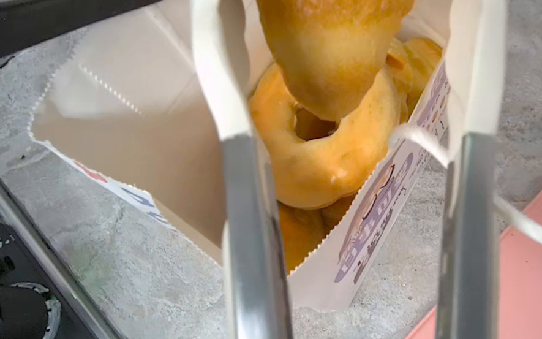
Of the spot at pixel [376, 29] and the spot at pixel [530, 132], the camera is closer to the spot at pixel [376, 29].
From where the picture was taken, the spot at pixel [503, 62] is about 3 inches away.
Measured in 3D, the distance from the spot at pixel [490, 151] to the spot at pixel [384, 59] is 2 inches.
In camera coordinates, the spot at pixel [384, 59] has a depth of 4 inches.
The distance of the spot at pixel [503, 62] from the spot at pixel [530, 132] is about 15 inches.
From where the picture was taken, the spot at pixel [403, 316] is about 14 inches away.
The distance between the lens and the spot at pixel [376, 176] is 6 inches.
